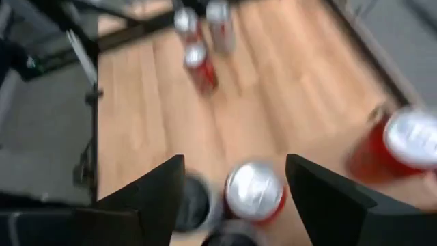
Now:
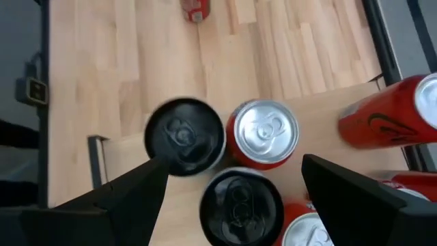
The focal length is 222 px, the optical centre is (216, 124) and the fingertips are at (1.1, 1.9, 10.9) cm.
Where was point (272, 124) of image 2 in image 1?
[260, 182]
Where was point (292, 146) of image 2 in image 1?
[280, 199]
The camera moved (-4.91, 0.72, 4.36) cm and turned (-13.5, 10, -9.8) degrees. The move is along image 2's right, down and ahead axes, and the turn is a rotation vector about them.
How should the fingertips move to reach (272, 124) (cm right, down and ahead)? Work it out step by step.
Same point in image 1: (260, 182)
Lens distortion: small
Corrected for the turn = (260, 182) rotated by (13.5, -10, 9.8) degrees = (214, 131)
Shift in x = 214 - 272 = -58 px
Pixels from centre = 214 - 216 = -2 px
Depth = (focal length × move right - pixels from centre × move ahead) / shift = (222 × (-4.91) - (-2) × 4.36) / (-58) = (-1090.02 - (-8.72)) / (-58) = -1081.3 / (-58) = 18.6 cm
Right of the camera = (x - centre x) × depth / focal length = (272 - 216) × 18.6 / 222 = 4.7 cm
Down from the camera = (y - centre y) × depth / focal length = (124 - 124) × 18.6 / 222 = 0.0 cm
Offset = (right, down, depth) - fingertips = (4.7, 0.0, 18.6) - (1.1, 1.9, 10.9) = (3.6, -1.9, 7.7) cm
Between the fingers? no
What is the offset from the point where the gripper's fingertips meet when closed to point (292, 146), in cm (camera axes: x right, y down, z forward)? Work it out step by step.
Same point in image 1: (280, 199)
Lens distortion: small
Corrected for the turn = (280, 199) rotated by (13.5, -10, 9.8) degrees = (229, 149)
Shift in x = 229 - 292 = -63 px
Pixels from centre = 229 - 216 = 13 px
Depth = (focal length × move right - pixels from centre × move ahead) / shift = (222 × (-4.91) - 13 × 4.36) / (-63) = (-1090.02 - 56.68) / (-63) = -1146.7 / (-63) = 18.2 cm
Right of the camera = (x - centre x) × depth / focal length = (292 - 216) × 18.2 / 222 = 6.2 cm
Down from the camera = (y - centre y) × depth / focal length = (146 - 124) × 18.2 / 222 = 1.8 cm
Offset = (right, down, depth) - fingertips = (6.2, 1.8, 18.2) - (1.1, 1.9, 10.9) = (5.1, -0.1, 7.3) cm
Between the fingers? no
